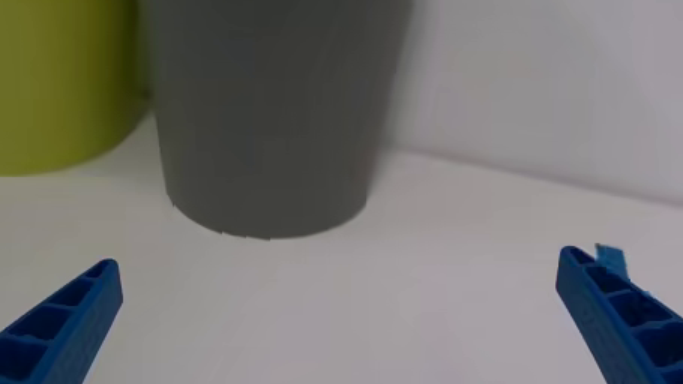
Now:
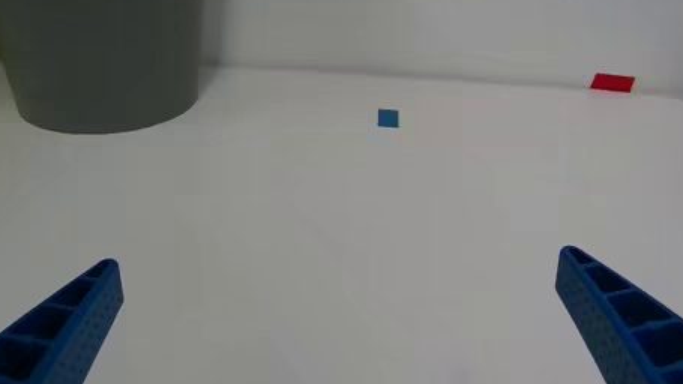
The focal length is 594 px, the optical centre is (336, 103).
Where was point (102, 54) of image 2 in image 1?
[275, 150]
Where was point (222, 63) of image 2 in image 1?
[396, 146]
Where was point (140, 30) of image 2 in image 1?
[323, 125]
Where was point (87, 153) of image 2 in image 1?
[241, 268]
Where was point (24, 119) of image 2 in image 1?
[174, 201]
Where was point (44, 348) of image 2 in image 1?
on the gripper
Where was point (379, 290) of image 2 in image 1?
out of view
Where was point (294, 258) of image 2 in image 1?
out of view
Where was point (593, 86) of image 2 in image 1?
out of view
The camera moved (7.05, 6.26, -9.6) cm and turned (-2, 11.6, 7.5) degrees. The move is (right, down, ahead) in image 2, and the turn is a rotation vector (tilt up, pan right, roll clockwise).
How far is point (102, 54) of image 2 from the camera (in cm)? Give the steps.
In image 1: (275, 150)
Lens distortion: small
With the camera's turn undone = (275, 150) rotated by (2, -11.6, -7.5) degrees = (155, 147)
Disparity in y = 147 - 54 = 93 px
Pixels from centre = 147 - 103 = 44 px
Depth = (focal length * move down - pixels from centre * move ahead) / disparity = (594 * 6.26 - 44 * (-9.6)) / 93 = (3718.44 - (-422.4)) / 93 = 4140.84 / 93 = 44.5 cm
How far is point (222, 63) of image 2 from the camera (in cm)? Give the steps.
In image 1: (396, 146)
Lens distortion: small
With the camera's turn undone = (396, 146) rotated by (2, -11.6, -7.5) degrees = (279, 125)
Disparity in y = 125 - 63 = 62 px
Pixels from centre = 125 - 103 = 22 px
Depth = (focal length * move down - pixels from centre * move ahead) / disparity = (594 * 6.26 - 22 * (-9.6)) / 62 = (3718.44 - (-211.2)) / 62 = 3929.64 / 62 = 63.4 cm
